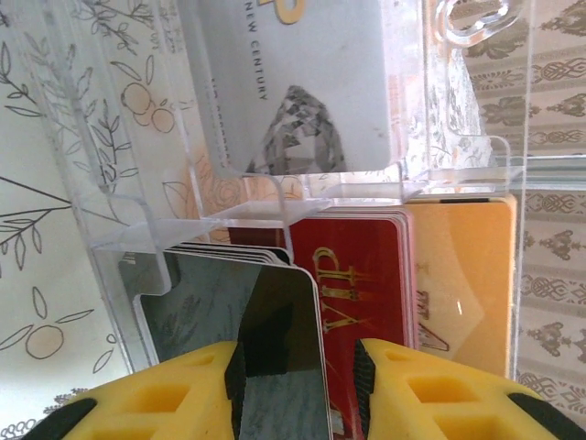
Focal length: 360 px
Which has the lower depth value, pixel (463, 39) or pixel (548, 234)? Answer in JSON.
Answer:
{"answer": "pixel (463, 39)"}
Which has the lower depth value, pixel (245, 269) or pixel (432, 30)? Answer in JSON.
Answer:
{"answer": "pixel (245, 269)"}
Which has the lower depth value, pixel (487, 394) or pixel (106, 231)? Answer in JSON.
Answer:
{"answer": "pixel (487, 394)"}
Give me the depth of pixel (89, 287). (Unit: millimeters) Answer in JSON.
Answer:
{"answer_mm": 107}
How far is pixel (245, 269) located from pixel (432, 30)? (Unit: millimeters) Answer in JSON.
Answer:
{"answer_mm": 306}
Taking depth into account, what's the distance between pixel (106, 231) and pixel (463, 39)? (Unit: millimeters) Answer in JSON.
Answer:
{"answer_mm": 413}
